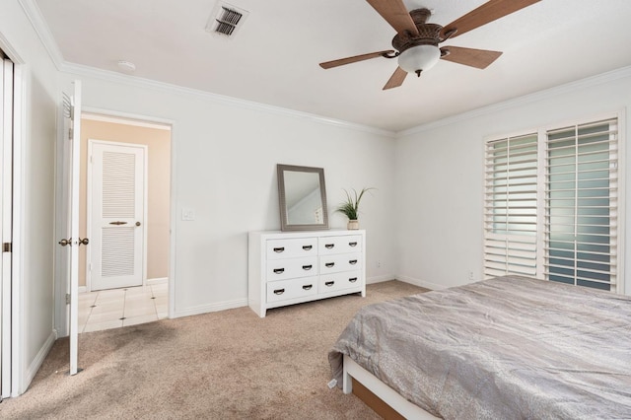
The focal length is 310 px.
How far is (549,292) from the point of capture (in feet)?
7.04

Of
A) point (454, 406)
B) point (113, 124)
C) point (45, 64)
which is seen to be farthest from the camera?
point (113, 124)

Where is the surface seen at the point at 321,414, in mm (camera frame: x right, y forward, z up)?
(36, 1730, -1160)

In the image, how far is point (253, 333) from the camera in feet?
9.37

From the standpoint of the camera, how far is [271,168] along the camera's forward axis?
3.87 metres

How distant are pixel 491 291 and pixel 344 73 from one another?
7.35 ft

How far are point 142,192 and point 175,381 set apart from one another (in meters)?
3.45

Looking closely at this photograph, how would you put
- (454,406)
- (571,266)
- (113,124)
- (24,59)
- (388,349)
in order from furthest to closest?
(113,124), (571,266), (24,59), (388,349), (454,406)

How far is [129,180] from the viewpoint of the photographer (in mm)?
4617

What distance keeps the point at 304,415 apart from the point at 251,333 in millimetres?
1245

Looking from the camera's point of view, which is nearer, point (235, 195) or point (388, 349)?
point (388, 349)

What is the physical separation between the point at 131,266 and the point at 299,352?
342cm

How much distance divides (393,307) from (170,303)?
2.48 m

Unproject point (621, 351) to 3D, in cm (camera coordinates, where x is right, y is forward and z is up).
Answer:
(126, 126, -58)

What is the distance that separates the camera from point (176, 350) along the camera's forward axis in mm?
2510

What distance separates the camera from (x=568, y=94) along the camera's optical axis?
10.2 feet

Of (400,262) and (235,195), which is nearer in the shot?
(235,195)

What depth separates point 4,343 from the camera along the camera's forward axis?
183 cm

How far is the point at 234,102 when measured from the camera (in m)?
3.59

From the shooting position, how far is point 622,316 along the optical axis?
166 cm

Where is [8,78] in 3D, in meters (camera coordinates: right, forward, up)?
(-1.85, 1.84, 0.79)

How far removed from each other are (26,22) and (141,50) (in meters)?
0.71
